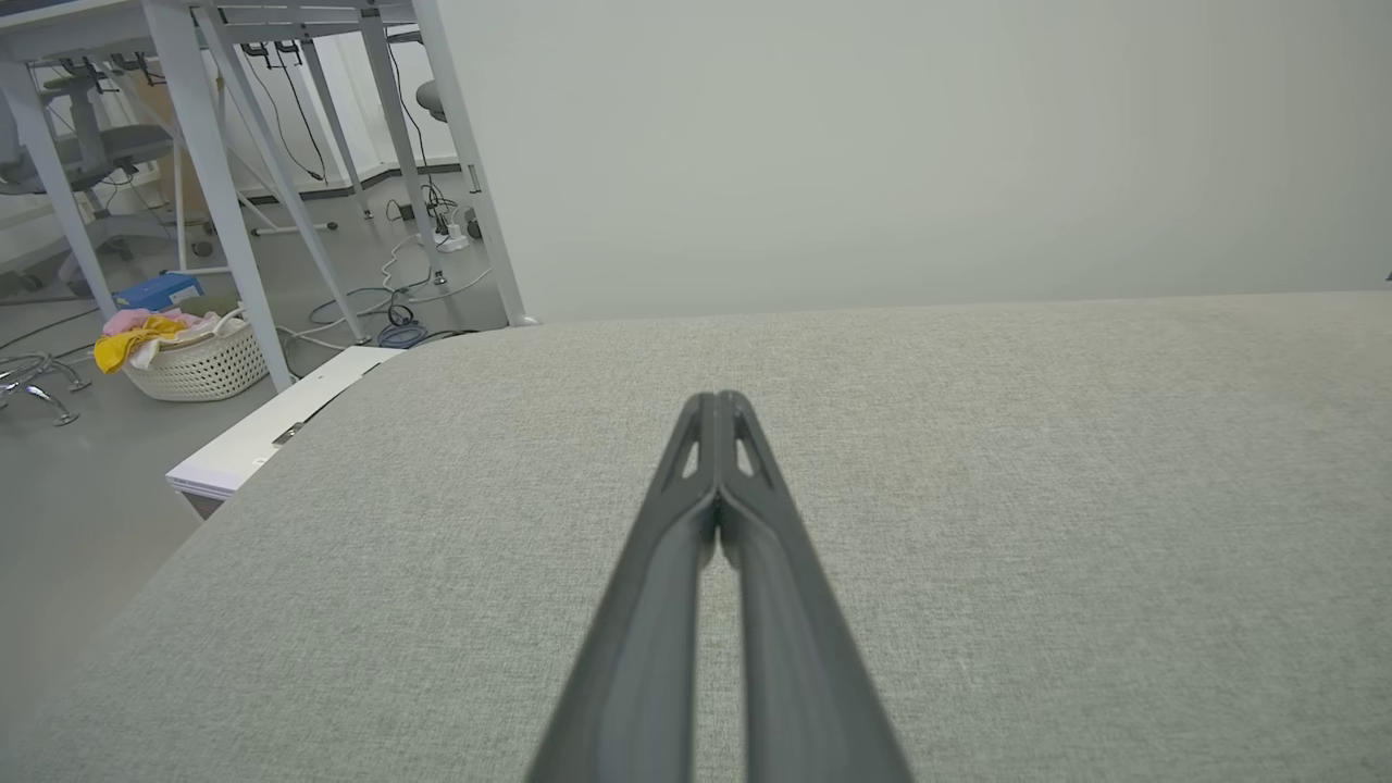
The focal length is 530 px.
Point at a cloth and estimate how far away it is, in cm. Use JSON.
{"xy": [1090, 471], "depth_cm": 27.1}
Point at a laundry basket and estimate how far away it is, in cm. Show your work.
Pixel: (204, 371)
Edges: (185, 345), (212, 400)
Size in the image = √((212 - 185)² + (400 - 345)²) = 61 px
Physical size ≈ 13.1 cm
Depth = focal length × physical size / size in the image = 530 × 13.1 / 61 = 113.8 cm
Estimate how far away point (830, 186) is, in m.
0.625
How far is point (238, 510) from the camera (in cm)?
33.5
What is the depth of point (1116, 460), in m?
0.274
